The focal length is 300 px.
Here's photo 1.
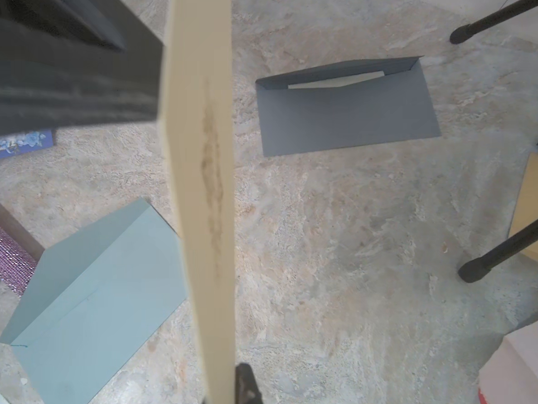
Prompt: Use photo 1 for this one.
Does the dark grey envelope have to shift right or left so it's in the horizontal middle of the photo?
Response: left

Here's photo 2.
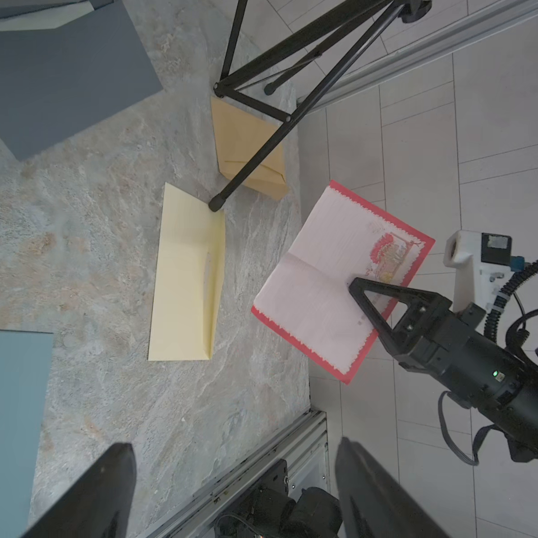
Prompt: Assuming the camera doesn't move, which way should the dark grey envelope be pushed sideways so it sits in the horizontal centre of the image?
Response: right

